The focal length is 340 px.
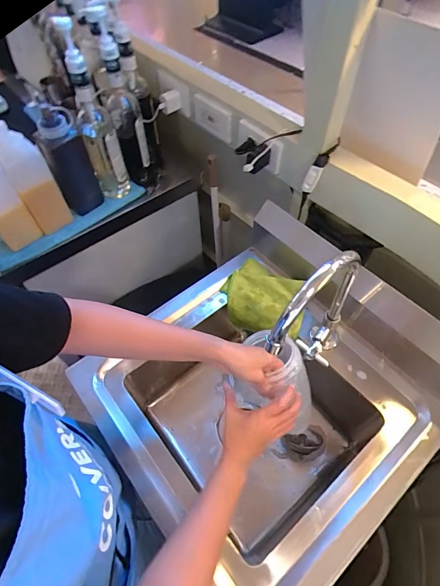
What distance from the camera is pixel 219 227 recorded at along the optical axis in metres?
0.996

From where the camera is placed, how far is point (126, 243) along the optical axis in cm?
101.3

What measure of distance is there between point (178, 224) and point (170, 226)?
0.023m

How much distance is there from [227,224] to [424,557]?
0.952m

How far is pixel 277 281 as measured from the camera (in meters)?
0.705

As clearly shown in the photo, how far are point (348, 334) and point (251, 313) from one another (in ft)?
0.629

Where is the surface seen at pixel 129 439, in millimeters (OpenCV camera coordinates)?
(-148, 241, 563)

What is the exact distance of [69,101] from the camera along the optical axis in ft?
3.156

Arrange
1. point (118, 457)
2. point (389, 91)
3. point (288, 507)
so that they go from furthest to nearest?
1. point (288, 507)
2. point (389, 91)
3. point (118, 457)

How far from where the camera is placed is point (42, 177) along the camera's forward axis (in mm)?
731

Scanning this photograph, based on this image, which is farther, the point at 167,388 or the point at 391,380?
the point at 167,388

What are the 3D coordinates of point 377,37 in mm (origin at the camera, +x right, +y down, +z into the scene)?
(231, -373, 501)

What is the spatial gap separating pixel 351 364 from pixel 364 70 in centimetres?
49.8

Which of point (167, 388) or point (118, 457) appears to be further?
point (167, 388)

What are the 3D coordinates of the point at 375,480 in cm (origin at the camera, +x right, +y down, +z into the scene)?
(23.3, 28.1, 51.5)

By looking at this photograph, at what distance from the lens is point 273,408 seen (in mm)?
512

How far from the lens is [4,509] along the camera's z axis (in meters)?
0.233

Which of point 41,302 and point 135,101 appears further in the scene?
point 135,101

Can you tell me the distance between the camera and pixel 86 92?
690mm

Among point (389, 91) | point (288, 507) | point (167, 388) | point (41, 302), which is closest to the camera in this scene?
point (41, 302)

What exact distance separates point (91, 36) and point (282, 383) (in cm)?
89.6

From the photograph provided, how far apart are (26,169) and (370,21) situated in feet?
2.168

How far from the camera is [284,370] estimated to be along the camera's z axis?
526 millimetres
